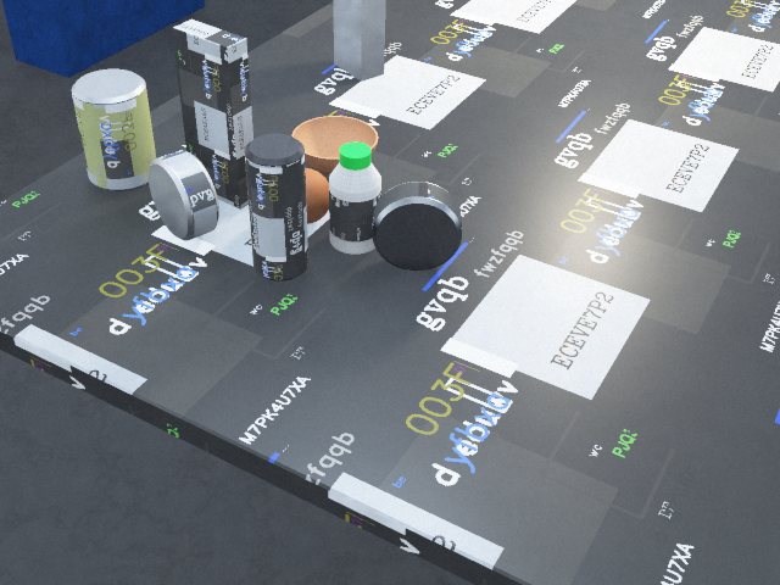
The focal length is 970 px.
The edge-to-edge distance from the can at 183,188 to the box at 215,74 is 1.3 in.
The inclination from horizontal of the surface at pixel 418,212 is 90°.
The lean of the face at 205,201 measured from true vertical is 18°.
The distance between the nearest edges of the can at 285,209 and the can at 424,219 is 2.4 in.
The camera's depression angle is 39°.
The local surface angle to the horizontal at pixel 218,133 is 90°.
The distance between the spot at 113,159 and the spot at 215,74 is 6.2 in.
